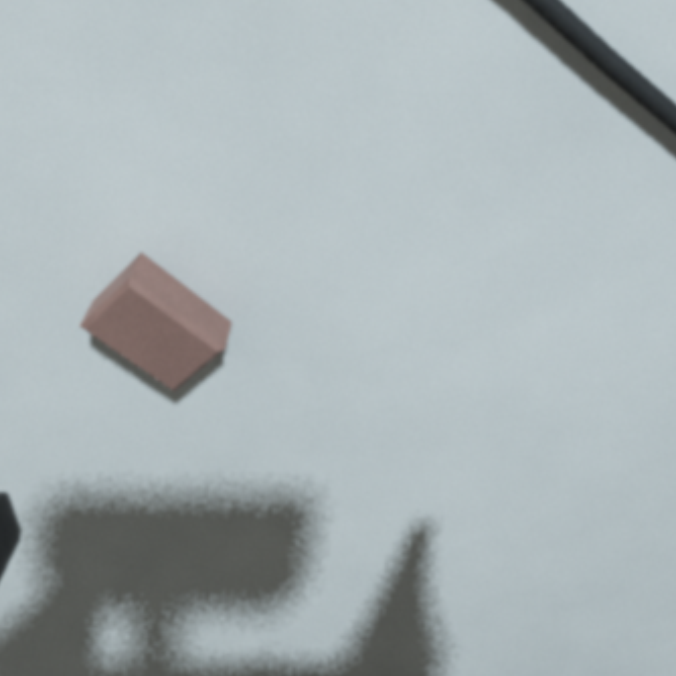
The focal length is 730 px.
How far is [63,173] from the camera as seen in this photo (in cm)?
15.3

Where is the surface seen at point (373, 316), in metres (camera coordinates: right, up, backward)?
(0.008, 0.005, -0.173)

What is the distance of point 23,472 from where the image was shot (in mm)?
206

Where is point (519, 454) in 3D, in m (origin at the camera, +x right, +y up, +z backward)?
(0.050, -0.032, -0.199)

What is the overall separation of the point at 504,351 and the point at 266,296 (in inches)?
2.34

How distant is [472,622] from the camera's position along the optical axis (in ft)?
0.805

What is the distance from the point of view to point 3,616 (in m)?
0.245

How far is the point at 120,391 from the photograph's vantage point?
0.188m

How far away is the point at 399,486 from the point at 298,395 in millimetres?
43

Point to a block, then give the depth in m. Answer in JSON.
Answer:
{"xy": [156, 322], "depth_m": 0.160}

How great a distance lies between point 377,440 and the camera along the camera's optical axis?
197 millimetres

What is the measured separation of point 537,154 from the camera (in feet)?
0.487

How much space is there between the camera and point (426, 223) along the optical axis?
15.8 cm
